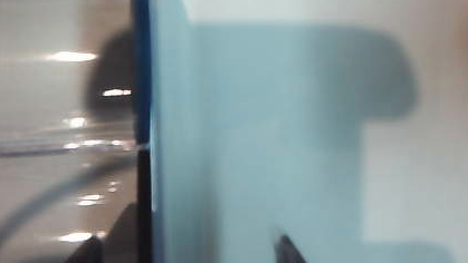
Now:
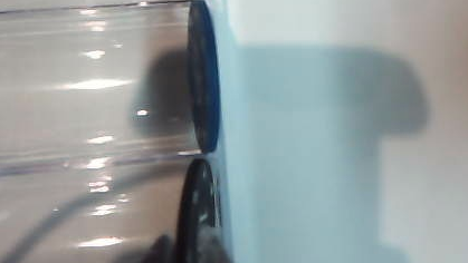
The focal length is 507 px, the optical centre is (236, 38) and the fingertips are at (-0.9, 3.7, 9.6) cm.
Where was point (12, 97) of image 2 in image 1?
out of view
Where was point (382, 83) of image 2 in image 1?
[365, 62]
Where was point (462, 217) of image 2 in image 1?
[451, 211]
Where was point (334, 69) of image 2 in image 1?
[308, 47]
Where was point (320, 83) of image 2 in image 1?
[291, 62]
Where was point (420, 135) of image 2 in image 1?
[407, 120]
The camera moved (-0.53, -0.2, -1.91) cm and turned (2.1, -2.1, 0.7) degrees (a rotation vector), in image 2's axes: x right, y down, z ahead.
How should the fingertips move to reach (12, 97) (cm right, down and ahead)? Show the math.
In image 1: out of view, so can't triangulate
Depth ≈ 14.3 cm
Right of the camera = (x - centre x) * depth / focal length = (12 - 236) * 14.3 / 507 = -6.3 cm
Down from the camera = (y - centre y) * depth / focal length = (97 - 38) * 14.3 / 507 = 1.7 cm
Offset = (right, down, depth) - fingertips = (-6.3, 1.7, 14.3) - (-0.9, 3.7, 9.6) = (-5.4, -2.0, 4.7) cm
Between the fingers? no
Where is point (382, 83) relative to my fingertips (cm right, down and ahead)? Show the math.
In image 1: (365, 62)
Lens distortion: small
Without the rotation = (365, 62) rotated by (-2.1, 2.1, -0.7) degrees = (386, 79)
Parallax in x = 386 - 382 = 4 px, too small to triangulate
Depth ≈ 15.3 cm
Right of the camera = (x - centre x) * depth / focal length = (382 - 236) * 15.3 / 507 = 4.4 cm
Down from the camera = (y - centre y) * depth / focal length = (83 - 38) * 15.3 / 507 = 1.4 cm
Offset = (right, down, depth) - fingertips = (4.4, 1.4, 15.3) - (-0.9, 3.7, 9.6) = (5.3, -2.3, 5.7) cm
Between the fingers? no
